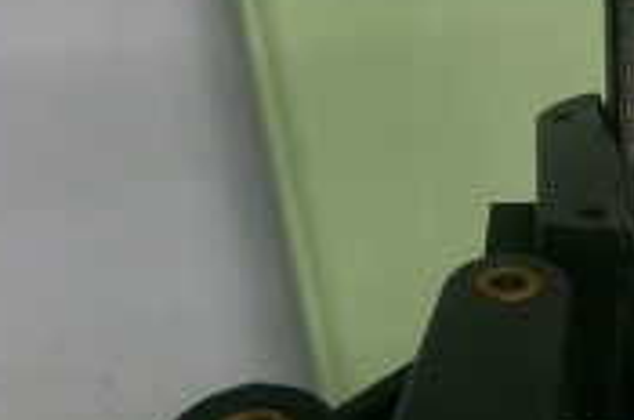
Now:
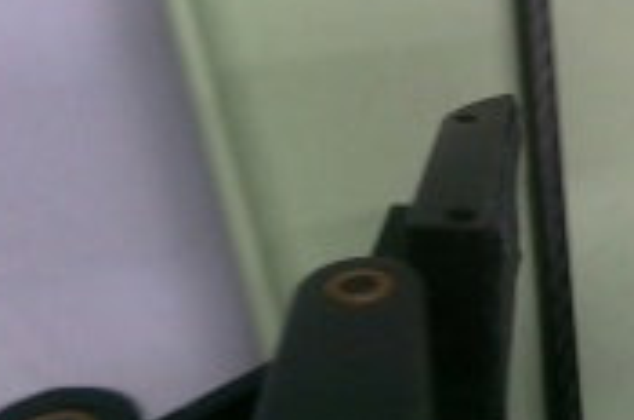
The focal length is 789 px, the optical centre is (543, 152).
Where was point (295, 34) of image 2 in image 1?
[351, 180]
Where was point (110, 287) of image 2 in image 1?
[204, 371]
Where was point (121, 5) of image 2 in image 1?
[224, 156]
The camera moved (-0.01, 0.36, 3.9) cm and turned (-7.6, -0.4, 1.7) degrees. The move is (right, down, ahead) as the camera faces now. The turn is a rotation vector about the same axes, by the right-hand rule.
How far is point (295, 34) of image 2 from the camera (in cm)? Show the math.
In image 1: (351, 180)
Lens distortion: small
Without the rotation = (351, 180) rotated by (7.6, 0.4, -1.7) degrees = (356, 81)
Disparity in x = 356 - 295 = 61 px
Pixels from centre = 356 - 543 = -187 px
Depth = (focal length * move right - pixels from centre * move ahead) / disparity = (789 * (-0.01) - (-187) * 3.9) / 61 = (-7.89 - (-729.3)) / 61 = 721.41 / 61 = 11.8 cm
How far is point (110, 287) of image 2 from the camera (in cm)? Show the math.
In image 1: (204, 371)
Lens distortion: small
Without the rotation = (204, 371) rotated by (7.6, 0.4, -1.7) degrees = (225, 271)
Disparity in x = 225 - 110 = 115 px
Pixels from centre = 225 - 543 = -318 px
Depth = (focal length * move right - pixels from centre * move ahead) / disparity = (789 * (-0.01) - (-318) * 3.9) / 115 = (-7.89 - (-1240.2)) / 115 = 1232.31 / 115 = 10.7 cm
